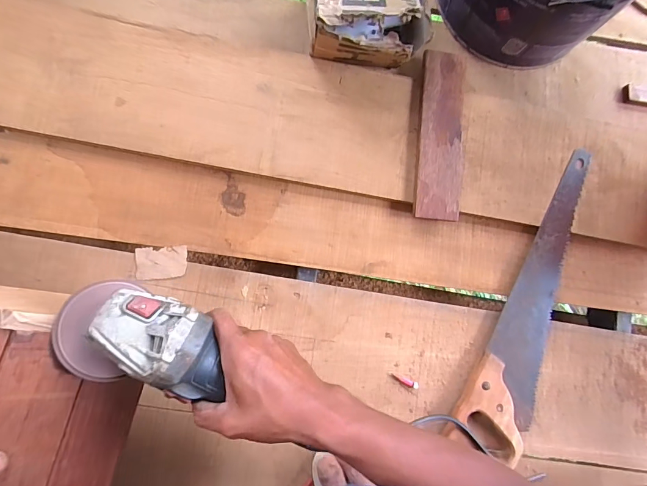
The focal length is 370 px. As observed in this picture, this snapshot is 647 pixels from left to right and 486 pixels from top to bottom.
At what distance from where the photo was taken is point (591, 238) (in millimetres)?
553

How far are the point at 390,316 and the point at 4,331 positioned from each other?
0.421 metres

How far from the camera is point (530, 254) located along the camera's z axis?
54.3 cm

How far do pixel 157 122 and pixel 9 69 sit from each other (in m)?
0.202

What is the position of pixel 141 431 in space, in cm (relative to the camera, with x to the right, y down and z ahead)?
(-23.0, 23.9, 46.6)

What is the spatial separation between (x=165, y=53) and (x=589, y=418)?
80.3cm

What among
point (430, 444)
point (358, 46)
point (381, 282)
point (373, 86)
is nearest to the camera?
point (430, 444)

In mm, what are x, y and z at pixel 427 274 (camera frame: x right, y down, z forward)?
(153, 46, 541)

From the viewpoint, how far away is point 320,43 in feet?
1.656

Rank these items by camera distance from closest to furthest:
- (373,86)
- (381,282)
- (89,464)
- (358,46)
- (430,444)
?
(430,444) → (89,464) → (358,46) → (373,86) → (381,282)

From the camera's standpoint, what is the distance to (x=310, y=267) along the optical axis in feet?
1.735

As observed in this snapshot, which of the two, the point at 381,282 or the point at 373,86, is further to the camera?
the point at 381,282

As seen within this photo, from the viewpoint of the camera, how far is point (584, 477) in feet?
1.721

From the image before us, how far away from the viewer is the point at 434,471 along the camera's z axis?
0.992 ft

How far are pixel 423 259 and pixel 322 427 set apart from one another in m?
0.307

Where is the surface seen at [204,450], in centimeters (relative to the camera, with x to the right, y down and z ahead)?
(-15.4, 27.0, 47.9)

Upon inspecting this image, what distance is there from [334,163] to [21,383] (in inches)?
16.34

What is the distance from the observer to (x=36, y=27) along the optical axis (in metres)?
0.502

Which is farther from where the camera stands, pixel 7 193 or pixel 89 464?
pixel 7 193

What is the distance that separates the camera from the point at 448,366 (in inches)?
20.72

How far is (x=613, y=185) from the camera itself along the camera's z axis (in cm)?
55.7

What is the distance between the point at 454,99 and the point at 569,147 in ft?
0.634

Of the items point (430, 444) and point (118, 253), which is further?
point (118, 253)
